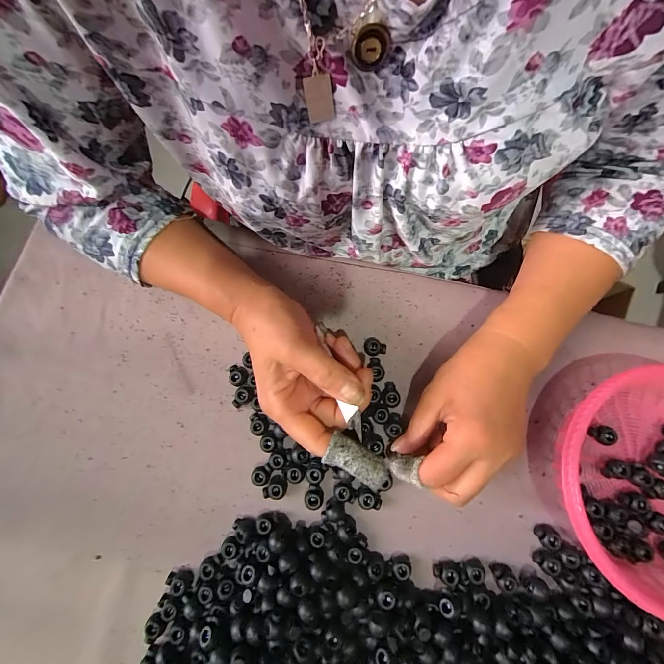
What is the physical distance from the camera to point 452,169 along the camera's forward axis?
0.665ft

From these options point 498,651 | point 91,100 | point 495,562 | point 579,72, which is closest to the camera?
point 579,72

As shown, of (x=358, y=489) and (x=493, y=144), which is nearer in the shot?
(x=493, y=144)

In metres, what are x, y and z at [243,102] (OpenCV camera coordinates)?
(-0.050, -0.129, 0.179)

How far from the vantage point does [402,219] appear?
242 millimetres

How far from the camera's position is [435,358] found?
0.294 metres

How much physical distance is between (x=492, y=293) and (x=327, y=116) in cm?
21.2

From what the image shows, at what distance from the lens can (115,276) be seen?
31.9 cm

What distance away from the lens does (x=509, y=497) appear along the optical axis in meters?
0.269

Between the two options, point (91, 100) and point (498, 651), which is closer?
point (91, 100)

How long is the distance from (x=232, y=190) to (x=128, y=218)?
96mm

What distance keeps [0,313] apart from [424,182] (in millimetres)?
414

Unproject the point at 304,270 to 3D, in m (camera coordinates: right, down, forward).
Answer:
(-0.027, -0.060, 0.313)

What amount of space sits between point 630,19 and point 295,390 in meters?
0.264

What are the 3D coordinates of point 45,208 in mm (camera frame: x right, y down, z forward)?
(-225, -97, 250)

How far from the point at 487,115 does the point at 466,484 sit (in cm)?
22.7

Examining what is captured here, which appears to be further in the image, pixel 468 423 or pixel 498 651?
pixel 498 651

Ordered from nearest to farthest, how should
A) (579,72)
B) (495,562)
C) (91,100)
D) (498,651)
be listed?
(579,72)
(91,100)
(498,651)
(495,562)

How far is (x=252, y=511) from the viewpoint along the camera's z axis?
272 mm

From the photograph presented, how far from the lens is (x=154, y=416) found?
0.950 feet

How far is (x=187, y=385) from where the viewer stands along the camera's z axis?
296mm

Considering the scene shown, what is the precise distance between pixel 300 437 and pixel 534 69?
9.83 inches

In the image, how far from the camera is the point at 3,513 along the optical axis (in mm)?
279
